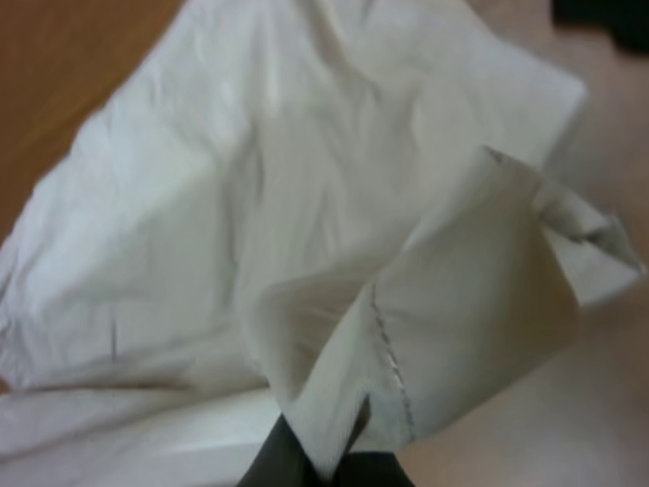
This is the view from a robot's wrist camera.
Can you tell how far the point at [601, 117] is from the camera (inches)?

Looking through the camera, the point at [601, 117] is about 9.6 inches away.

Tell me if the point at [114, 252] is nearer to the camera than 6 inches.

No

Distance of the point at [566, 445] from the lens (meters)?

From the lens, the point at [566, 445] is about 0.266 meters away.

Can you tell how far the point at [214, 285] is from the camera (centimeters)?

From the lens, the point at [214, 285] is about 35.8 centimeters away.

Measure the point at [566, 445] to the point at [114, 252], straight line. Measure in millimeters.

A string stretched from the point at [566, 445] to the point at [114, 252] would measure 369 millimeters.

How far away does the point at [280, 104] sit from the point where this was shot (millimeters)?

Relative to the camera, the point at [280, 104] sits at a depth of 319 millimeters.

